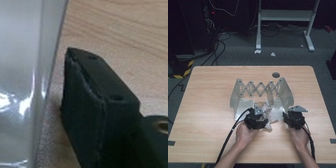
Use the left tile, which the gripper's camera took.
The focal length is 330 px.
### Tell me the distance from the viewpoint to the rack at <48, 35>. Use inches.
5.1in

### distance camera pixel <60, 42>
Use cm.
12.8cm

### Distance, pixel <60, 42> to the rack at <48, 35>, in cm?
0.6cm

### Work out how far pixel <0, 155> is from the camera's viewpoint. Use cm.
10.3cm

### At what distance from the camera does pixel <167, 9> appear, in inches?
5.8in

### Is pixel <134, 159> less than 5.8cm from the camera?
no

